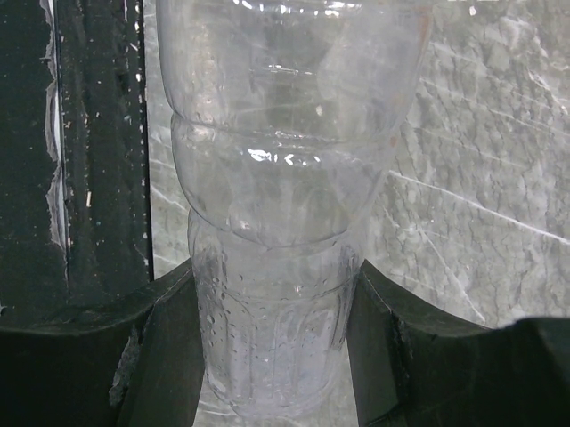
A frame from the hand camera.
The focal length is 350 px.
the spot at x=407, y=337 depth from viewpoint ... 6 centimeters.
range to the spot at x=540, y=156 ... 28 centimeters.
the spot at x=39, y=104 camera range ... 26 centimeters.
additional distance the spot at x=529, y=314 beyond the spot at x=397, y=373 ... 22 centimeters.
estimated depth of the spot at x=48, y=31 ... 26 centimeters.
viewer distance to the spot at x=405, y=149 ... 27 centimeters.
3D dist the spot at x=39, y=104 to the spot at x=48, y=31 ... 5 centimeters.
